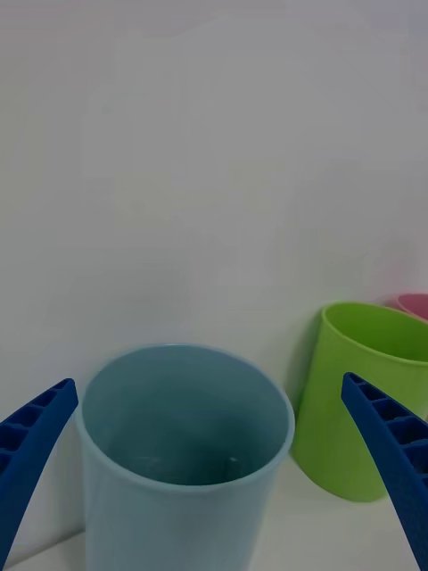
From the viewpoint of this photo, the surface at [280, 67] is 31.8 cm away.
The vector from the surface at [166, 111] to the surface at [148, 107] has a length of 1.5 cm.
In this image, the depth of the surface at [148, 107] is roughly 26.7 cm.
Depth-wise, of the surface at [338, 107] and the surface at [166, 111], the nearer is the surface at [166, 111].
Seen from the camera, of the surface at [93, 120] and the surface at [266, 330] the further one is the surface at [266, 330].
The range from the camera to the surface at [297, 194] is 38.2 cm.
